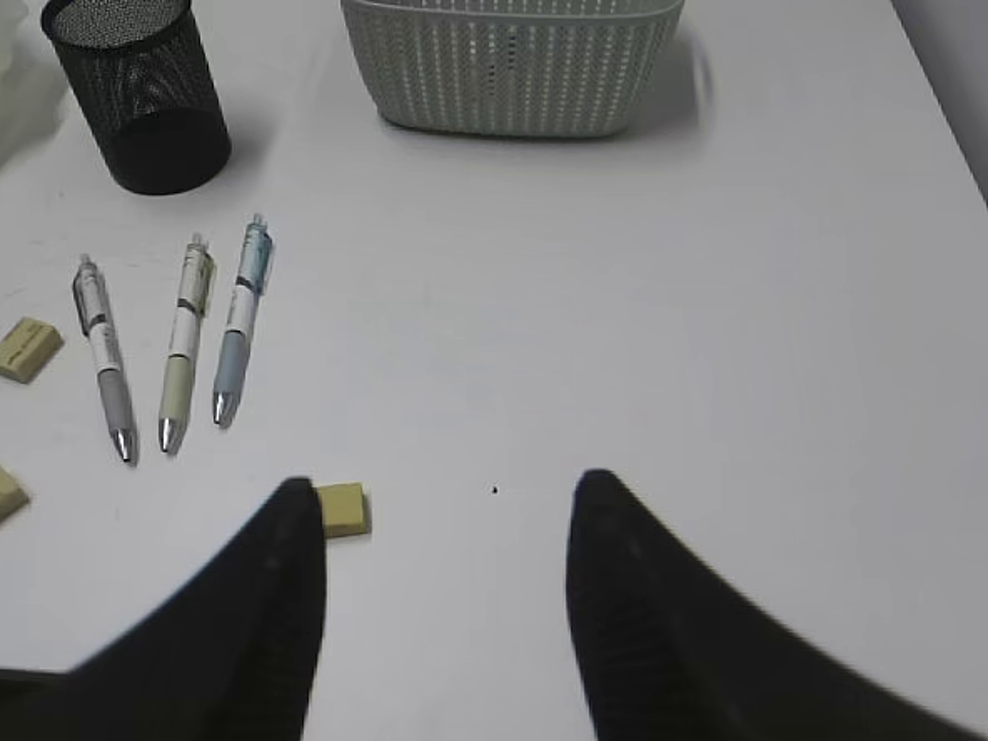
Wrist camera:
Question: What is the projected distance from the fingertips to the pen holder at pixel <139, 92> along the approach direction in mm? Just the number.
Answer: 383

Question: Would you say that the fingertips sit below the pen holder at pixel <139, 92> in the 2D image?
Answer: Yep.

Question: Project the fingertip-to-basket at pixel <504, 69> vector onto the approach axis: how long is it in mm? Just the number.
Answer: 408

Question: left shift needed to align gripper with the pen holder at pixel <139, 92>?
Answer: Yep.

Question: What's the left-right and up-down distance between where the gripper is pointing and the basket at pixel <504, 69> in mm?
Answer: right 40 and up 34

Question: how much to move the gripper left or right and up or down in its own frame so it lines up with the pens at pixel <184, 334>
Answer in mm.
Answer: left 134 and down 89

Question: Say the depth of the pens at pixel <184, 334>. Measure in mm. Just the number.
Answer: 432

